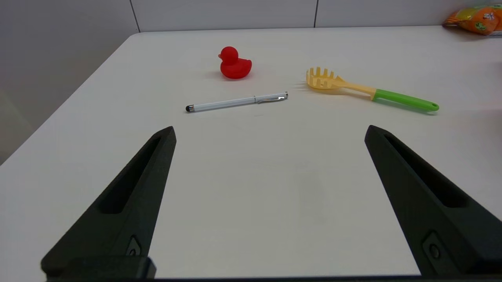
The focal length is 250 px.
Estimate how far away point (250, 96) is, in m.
0.362
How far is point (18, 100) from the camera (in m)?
0.686
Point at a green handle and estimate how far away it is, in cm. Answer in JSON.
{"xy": [401, 99], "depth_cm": 32.7}
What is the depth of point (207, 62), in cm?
45.4
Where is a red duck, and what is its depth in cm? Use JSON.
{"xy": [234, 63], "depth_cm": 39.1}
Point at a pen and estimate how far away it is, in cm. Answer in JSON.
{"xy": [236, 102], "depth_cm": 34.2}
